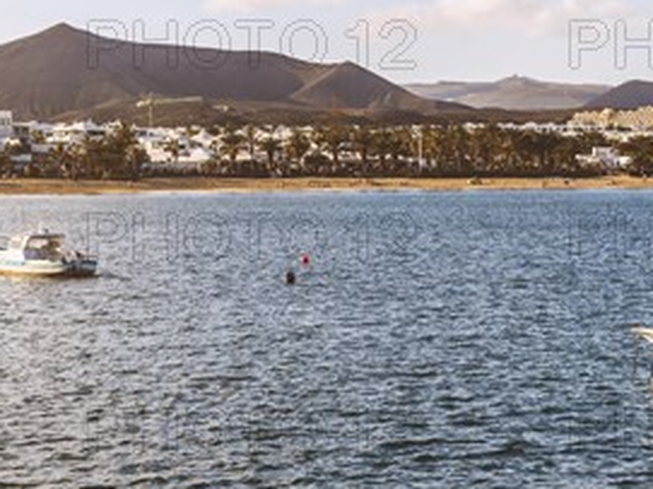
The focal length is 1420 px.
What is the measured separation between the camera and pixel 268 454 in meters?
45.1

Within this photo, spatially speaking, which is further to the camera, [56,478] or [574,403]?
[574,403]

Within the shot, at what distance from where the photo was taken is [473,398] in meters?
55.1

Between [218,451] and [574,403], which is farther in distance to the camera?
[574,403]

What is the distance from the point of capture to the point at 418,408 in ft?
174

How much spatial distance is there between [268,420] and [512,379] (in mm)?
13429

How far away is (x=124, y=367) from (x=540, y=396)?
19.5 m

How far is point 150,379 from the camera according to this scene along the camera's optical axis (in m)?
60.5

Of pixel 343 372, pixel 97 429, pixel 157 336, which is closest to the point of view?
pixel 97 429

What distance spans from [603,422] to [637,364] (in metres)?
14.4

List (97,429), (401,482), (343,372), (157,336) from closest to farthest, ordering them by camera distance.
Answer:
(401,482) < (97,429) < (343,372) < (157,336)

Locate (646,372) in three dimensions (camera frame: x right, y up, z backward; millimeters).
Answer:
(14058, -5611, -61949)

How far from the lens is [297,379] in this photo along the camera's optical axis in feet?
197

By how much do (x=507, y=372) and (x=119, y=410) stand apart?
59.2ft

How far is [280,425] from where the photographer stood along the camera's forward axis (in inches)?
1968

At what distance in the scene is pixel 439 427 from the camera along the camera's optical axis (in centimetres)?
4925

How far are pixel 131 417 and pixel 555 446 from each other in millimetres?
15557

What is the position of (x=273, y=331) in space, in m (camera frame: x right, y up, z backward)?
(-2.88, -4.72, -76.68)

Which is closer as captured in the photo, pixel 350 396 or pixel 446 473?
pixel 446 473

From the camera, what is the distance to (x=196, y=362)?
214 feet

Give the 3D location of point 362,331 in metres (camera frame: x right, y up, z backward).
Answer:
(1.95, -4.70, -76.38)

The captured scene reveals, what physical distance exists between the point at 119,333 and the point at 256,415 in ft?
85.4

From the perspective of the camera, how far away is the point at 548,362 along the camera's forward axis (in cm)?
6479
